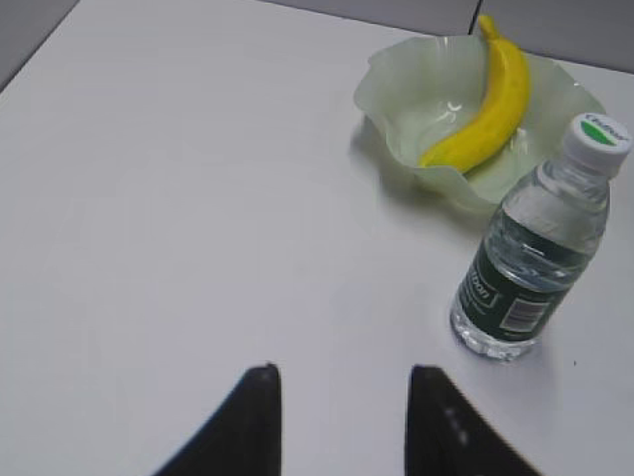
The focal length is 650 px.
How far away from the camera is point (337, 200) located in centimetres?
51.2

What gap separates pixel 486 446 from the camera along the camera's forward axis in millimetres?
88

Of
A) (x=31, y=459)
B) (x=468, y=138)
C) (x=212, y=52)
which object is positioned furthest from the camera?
(x=212, y=52)

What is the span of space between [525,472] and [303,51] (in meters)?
0.610

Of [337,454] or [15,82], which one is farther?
[15,82]

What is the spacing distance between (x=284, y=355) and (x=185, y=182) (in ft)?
0.557

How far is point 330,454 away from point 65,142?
32.0cm

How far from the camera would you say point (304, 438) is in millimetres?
375

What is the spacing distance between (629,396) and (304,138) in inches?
12.41

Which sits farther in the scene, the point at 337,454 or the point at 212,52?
the point at 212,52

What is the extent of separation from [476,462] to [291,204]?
0.423 meters

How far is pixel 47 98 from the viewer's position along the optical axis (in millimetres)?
553

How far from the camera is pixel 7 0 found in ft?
1.784

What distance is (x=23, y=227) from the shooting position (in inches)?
17.89

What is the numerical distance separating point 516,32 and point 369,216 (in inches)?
12.72

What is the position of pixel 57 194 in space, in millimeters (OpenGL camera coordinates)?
(-187, 32, -479)

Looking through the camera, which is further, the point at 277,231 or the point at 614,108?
the point at 614,108

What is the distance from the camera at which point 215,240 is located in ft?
1.536

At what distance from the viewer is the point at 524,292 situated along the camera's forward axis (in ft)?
1.217

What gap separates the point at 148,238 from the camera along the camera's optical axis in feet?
1.514

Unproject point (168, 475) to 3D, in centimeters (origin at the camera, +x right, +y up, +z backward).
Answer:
(-1.8, -2.9, -8.2)

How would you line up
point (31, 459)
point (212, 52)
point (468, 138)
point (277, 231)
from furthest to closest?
point (212, 52) → point (468, 138) → point (277, 231) → point (31, 459)

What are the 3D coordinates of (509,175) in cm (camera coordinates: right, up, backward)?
(16.4, 5.4, -55.7)
